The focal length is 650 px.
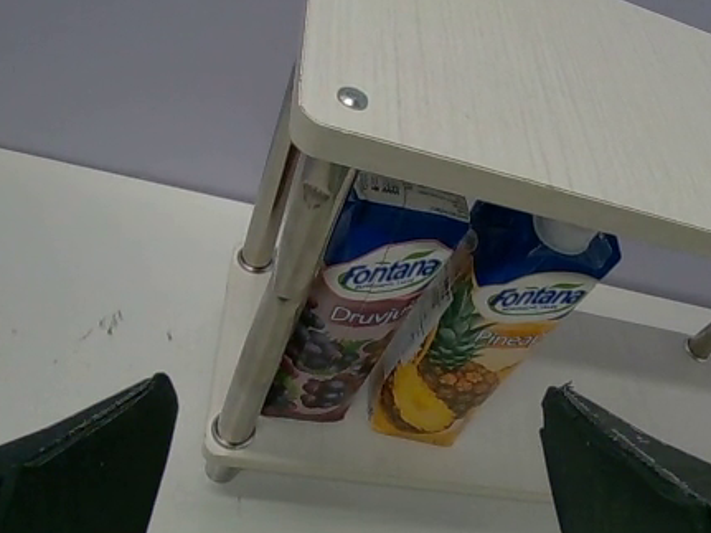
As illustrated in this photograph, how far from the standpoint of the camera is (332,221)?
285 millimetres

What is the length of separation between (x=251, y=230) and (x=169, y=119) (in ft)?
0.53

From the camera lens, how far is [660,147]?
0.982ft

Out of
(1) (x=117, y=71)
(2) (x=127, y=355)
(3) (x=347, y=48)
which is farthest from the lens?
(1) (x=117, y=71)

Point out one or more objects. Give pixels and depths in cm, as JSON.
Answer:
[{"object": "shelf", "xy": [599, 104], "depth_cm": 30.5}]

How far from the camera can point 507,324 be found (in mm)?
362

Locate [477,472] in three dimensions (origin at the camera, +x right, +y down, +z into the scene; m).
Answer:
(0.094, 0.159, 0.484)

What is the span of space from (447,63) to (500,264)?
11.0 cm

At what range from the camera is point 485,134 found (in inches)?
10.21

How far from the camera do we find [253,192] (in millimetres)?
675

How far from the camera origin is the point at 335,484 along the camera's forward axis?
0.51 m

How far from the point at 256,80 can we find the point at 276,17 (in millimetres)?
60

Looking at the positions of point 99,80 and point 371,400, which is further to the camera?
point 99,80

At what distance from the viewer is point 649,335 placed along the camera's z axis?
0.64 m

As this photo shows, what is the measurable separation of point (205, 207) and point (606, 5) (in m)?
0.42

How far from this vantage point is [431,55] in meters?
0.28

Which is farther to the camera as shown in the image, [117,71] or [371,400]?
[117,71]

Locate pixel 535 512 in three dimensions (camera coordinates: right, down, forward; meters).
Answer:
(0.159, 0.218, 0.549)
